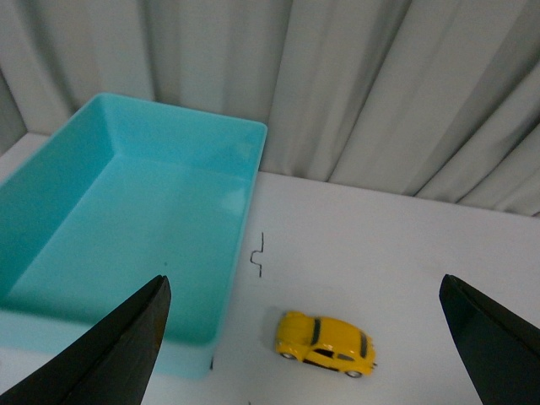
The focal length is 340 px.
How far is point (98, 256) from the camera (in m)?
0.398
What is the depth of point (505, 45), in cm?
38.8
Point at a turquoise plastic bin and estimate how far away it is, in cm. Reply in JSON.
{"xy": [122, 169], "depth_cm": 51.0}
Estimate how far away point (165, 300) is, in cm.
9.7
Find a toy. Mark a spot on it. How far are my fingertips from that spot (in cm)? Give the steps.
Where the fingertips would meet: at (299, 278), depth ≈ 10.2 cm
Toy: at (329, 343), depth ≈ 33.0 cm
Ahead = object depth - fingertip depth = 33.0 - 10.2 = 22.8 cm
Right of the fingertips ≈ 5.0 cm
Down from the fingertips ≈ 11.3 cm
Straight-line distance = √(ahead² + right² + down²) = √(22.8² + 5.0² + 11.3²) = 25.9 cm
